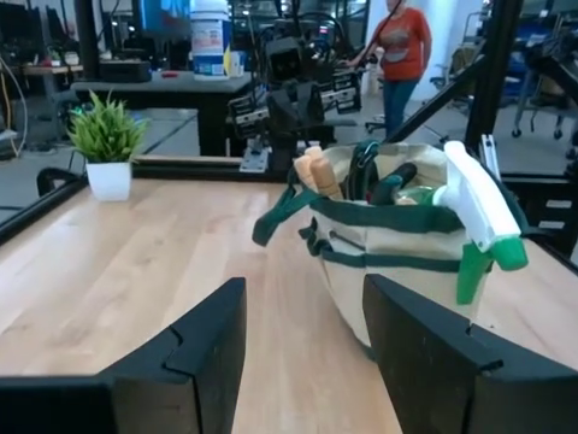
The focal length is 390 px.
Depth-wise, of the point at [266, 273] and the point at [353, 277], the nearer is the point at [353, 277].
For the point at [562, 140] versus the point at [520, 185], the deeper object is the point at [562, 140].
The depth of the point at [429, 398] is 73 mm.
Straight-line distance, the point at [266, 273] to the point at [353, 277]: 175 mm.
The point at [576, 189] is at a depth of 768 mm.
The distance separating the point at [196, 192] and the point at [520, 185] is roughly 611 mm.
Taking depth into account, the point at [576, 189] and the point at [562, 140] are 5161 mm apart.
